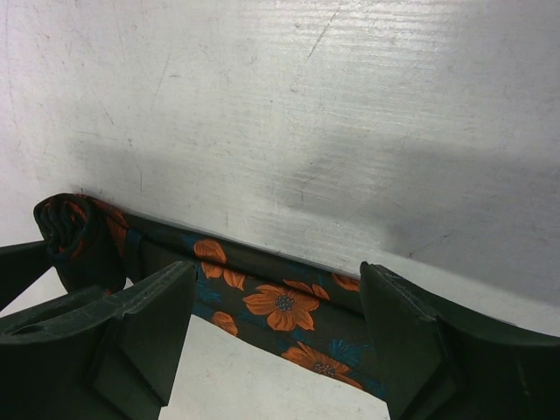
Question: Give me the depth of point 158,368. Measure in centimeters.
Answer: Around 10.3 cm.

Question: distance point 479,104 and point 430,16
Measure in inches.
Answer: Around 1.4 in.

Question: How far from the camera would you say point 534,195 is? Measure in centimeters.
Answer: Around 12.5 cm.

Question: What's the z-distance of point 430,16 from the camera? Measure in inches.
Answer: Around 4.6 in.

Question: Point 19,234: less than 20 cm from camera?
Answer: No.

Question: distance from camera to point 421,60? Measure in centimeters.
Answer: Around 12.5 cm.

